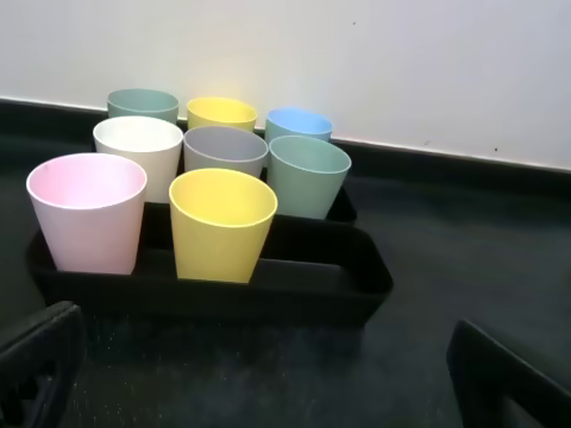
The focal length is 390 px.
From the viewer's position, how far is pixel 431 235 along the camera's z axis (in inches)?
18.27

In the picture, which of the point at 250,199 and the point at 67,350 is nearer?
the point at 67,350

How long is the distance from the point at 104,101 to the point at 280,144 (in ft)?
0.762

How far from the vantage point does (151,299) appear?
0.257 meters

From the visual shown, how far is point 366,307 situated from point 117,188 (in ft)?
0.671

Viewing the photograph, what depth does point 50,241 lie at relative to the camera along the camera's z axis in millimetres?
241

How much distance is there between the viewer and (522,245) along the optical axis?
492mm

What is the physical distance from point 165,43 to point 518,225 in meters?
0.497

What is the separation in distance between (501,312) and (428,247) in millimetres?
98

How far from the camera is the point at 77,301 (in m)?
0.251

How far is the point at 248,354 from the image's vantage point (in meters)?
0.264

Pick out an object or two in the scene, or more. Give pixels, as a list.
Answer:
- tray (351, 285)

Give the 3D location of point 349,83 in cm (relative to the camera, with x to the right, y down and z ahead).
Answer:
(7.7, -16.0, 48.3)

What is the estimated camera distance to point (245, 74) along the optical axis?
45.6cm

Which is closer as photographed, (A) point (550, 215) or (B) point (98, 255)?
(B) point (98, 255)

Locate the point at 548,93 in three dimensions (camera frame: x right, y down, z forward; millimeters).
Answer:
(341, -157, 536)

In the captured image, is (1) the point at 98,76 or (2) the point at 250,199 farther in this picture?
(1) the point at 98,76

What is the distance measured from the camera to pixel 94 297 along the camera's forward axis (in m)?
0.250
